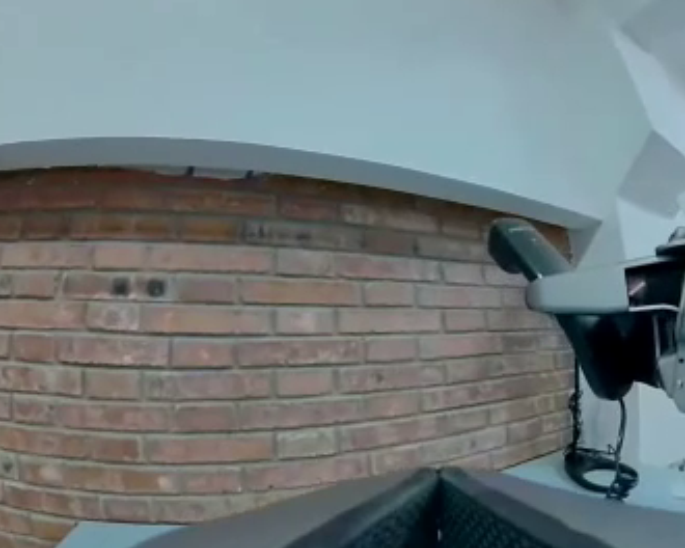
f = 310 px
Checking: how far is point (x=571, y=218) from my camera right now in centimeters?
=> 71.1 cm
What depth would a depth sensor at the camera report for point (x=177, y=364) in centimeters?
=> 56.6 cm
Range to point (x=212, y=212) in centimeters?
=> 64.0 cm
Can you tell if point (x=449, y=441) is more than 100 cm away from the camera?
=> nope
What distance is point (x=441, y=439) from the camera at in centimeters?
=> 61.3 cm
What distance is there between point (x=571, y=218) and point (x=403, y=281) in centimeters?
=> 52.2 cm
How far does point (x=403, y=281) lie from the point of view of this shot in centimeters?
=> 68.3 cm
